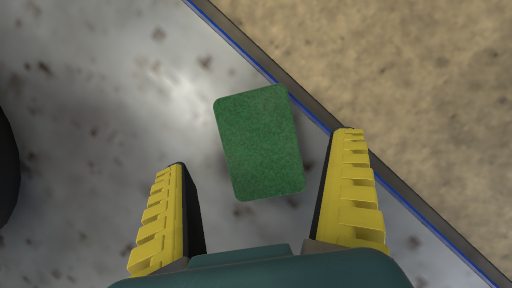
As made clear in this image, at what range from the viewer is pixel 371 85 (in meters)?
0.450

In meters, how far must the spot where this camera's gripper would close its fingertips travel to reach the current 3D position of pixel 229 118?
0.046

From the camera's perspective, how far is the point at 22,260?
0.796ft

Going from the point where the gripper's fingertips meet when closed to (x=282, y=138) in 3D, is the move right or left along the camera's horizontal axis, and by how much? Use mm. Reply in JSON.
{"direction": "right", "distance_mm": 21}

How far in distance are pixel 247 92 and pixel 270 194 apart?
0.294ft

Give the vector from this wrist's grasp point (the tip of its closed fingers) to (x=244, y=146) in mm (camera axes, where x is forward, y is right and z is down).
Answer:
(19, -11, -11)

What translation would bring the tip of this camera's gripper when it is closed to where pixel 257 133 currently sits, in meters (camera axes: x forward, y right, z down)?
(0.016, 0.000, -0.022)

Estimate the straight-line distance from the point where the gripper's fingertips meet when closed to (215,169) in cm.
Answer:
7.5

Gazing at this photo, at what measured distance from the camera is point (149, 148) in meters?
0.203

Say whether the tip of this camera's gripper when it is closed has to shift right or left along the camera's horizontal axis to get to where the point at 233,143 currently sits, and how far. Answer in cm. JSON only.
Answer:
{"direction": "left", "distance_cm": 2.1}

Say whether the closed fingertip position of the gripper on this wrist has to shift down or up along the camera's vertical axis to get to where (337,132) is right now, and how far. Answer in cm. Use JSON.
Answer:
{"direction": "up", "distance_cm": 2.1}

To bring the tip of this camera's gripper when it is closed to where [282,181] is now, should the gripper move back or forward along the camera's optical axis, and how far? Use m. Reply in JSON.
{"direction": "forward", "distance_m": 0.020}

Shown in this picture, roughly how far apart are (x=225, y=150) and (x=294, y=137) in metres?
0.060

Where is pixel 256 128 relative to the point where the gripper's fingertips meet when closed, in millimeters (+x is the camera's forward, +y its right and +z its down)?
(16, -1, -26)

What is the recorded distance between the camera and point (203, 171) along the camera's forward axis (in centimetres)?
20.0

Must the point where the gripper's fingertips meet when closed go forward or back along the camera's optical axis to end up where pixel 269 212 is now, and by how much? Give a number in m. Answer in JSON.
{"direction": "forward", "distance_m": 0.059}

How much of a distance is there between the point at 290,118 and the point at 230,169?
6.8 centimetres

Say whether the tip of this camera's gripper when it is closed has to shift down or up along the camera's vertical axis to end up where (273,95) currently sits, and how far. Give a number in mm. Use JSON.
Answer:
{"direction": "up", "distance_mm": 53}

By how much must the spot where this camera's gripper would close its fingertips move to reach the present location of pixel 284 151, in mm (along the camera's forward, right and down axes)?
(16, 23, -7)

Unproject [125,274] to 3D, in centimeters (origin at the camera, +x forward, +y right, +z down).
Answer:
(22.9, -16.2, 16.2)
